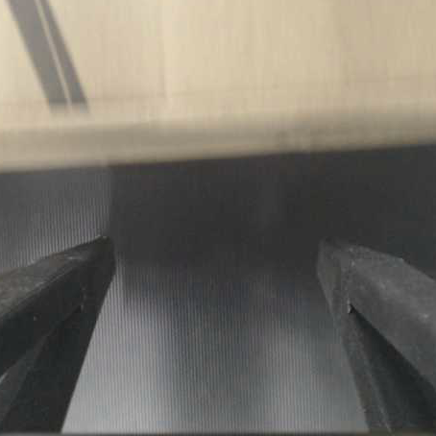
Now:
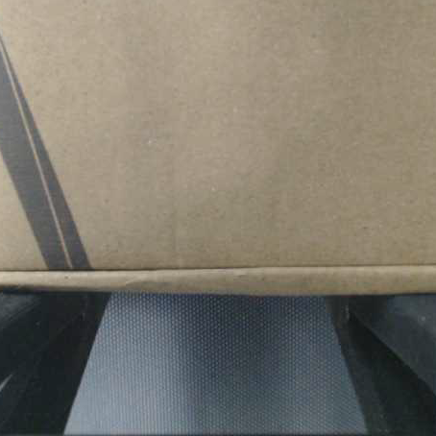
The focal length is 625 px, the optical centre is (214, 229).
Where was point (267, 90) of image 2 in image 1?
out of view
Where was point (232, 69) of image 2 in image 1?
out of view
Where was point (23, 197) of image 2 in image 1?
out of view
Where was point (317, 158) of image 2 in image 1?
out of view
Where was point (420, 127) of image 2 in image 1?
out of view
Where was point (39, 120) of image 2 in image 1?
out of view
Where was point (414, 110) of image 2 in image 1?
out of view
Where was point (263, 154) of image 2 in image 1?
out of view
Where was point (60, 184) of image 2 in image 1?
out of view
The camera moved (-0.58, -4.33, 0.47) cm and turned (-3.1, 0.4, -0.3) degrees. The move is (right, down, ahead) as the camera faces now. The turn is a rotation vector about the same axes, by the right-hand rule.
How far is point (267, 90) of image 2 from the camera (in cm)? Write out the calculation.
Match in image 1: out of view, so can't triangulate
Depth ≈ 10.0 cm
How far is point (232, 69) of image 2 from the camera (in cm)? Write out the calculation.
Match in image 1: out of view, so can't triangulate
Depth ≈ 10.0 cm
